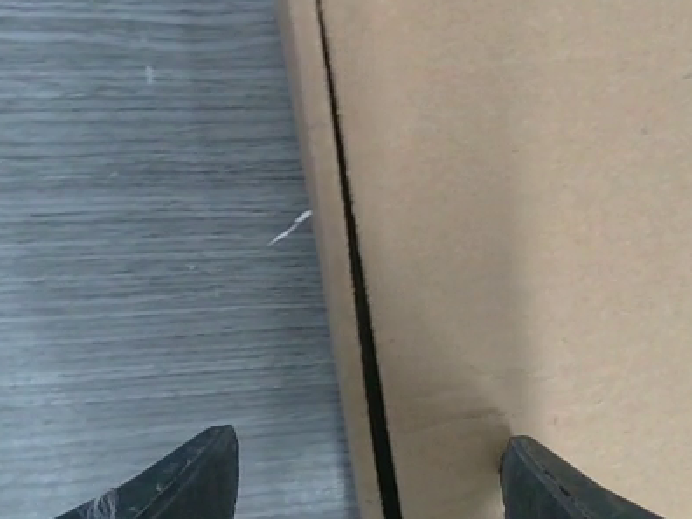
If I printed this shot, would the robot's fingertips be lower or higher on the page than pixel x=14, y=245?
In the shot, the robot's fingertips appear lower than pixel x=14, y=245.
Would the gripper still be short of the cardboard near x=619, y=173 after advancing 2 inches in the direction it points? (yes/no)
No
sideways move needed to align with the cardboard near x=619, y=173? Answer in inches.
2.1 inches to the right or so.
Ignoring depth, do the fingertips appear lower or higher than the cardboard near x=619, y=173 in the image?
In the image, the fingertips appear lower than the cardboard near x=619, y=173.
